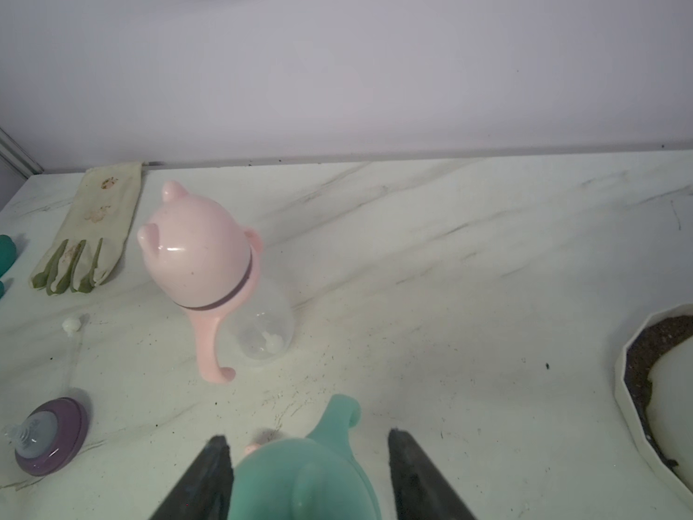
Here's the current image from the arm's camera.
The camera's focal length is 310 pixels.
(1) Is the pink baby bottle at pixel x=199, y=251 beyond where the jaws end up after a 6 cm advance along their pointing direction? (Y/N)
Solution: Y
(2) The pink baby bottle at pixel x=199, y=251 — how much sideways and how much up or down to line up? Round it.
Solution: 7 cm left, 1 cm up
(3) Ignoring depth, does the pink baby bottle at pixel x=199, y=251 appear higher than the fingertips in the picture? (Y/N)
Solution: Y
